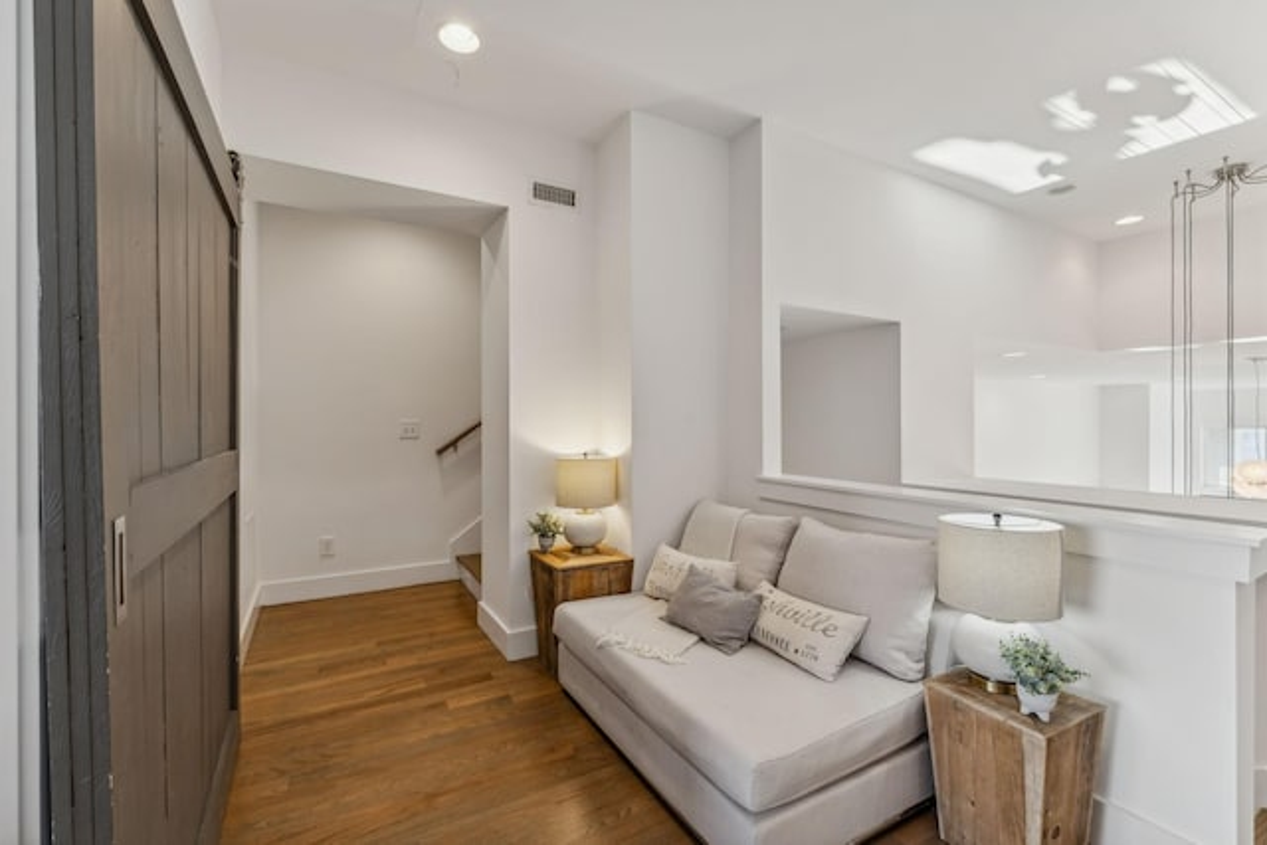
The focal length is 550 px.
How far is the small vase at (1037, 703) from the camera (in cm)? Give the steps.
Opposite edges: (1015, 693), (1057, 701)
Physical size ≈ 12.8 cm
Apparent size = √((1057 − 1015)² + (701 − 693)²) = 43 px
Depth = focal length × physical size ÷ apparent size = 550 × 12.8 ÷ 43 = 163.7 cm
